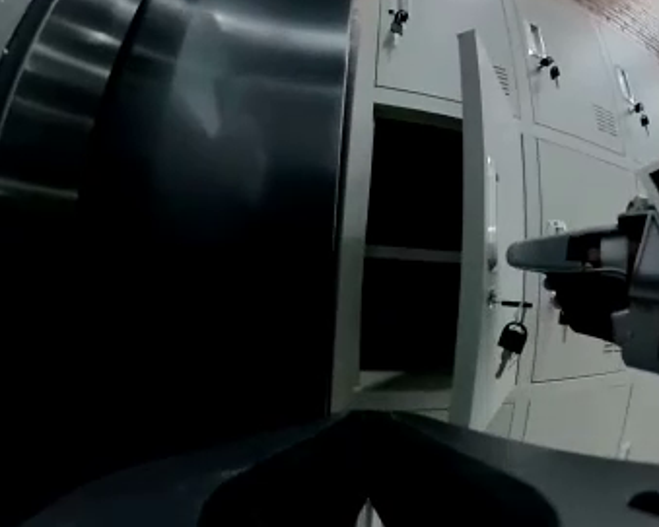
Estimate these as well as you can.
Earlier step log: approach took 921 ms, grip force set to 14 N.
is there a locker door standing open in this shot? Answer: Yes, one of the locker doors is swung open.
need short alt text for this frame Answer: Wrist view of an open grey locker
distance camera the point near (197,135)
Roughly is fine. Answer: 22 cm
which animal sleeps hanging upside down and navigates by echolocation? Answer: A bat
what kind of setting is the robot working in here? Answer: It's in front of a bank of light grey metal lockers.
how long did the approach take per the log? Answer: 921 ms
From where this photo was taken, how far away is point (220,113)? Roughly is fine. Answer: 22 cm
